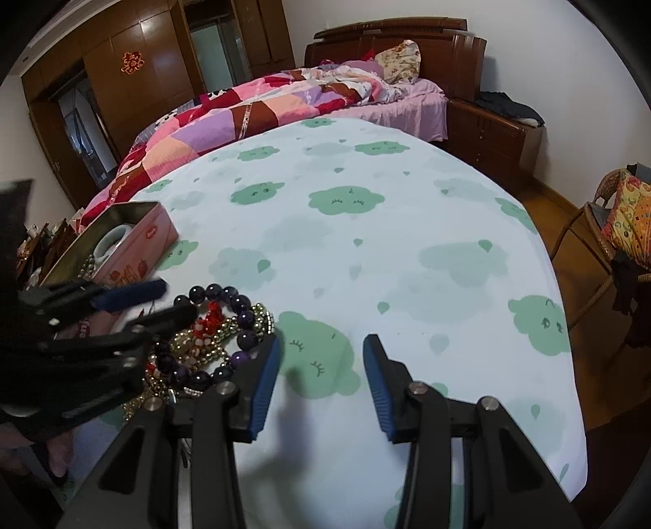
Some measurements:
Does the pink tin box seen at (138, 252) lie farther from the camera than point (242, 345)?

yes

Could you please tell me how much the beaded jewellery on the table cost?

I'm sorry, but the price of the beaded jewellery can't be told from a photo.

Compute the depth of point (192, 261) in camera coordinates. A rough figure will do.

about 21 cm

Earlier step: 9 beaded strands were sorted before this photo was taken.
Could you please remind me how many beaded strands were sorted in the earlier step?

According to the earlier step, 9 beaded strands were sorted.

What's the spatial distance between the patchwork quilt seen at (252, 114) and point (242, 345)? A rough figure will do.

about 100 cm

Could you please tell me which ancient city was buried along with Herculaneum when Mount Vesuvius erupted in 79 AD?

The city was Pompeii.

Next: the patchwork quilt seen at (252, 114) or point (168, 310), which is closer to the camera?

point (168, 310)

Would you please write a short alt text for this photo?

A black gripper with blue tips reaches over a table with beaded jewellery and a pink box, with a bed in the background of the room.

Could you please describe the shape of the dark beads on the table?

The dark beads are round, like little balls.

